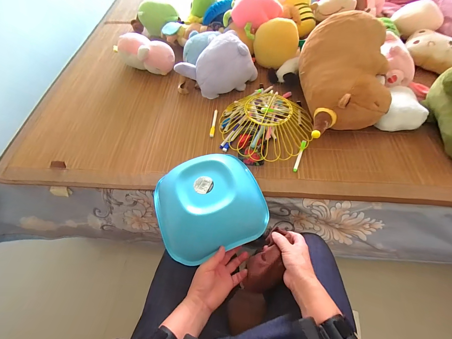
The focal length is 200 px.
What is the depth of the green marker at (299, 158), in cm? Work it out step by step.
Edge pixels: (305, 140), (295, 172)
Physical span across the view ≈ 9.7 cm
Span in the image = √((305 - 295)² + (172 - 140)²) = 34 px
Depth = focal length · physical span / span in the image = 200 · 9.7 / 34 = 57.1 cm
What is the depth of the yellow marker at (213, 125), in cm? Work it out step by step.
Edge pixels: (215, 109), (211, 137)
Physical span across the view ≈ 9.2 cm
Span in the image = √((215 - 211)² + (137 - 109)²) = 28 px
Depth = focal length · physical span / span in the image = 200 · 9.2 / 28 = 65.7 cm
